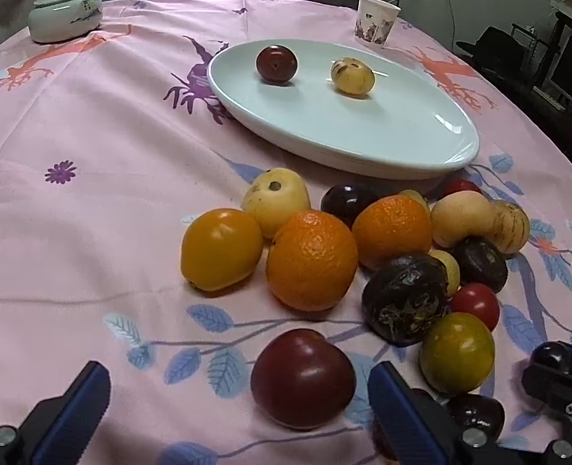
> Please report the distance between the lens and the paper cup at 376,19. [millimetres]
484 millimetres
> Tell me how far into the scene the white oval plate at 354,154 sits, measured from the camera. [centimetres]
21.4 centimetres
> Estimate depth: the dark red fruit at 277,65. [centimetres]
31.5 centimetres
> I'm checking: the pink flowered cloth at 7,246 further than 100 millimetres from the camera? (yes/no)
Yes
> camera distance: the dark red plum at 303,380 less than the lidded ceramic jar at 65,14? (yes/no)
Yes
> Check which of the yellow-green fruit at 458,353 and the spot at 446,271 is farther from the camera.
The spot at 446,271
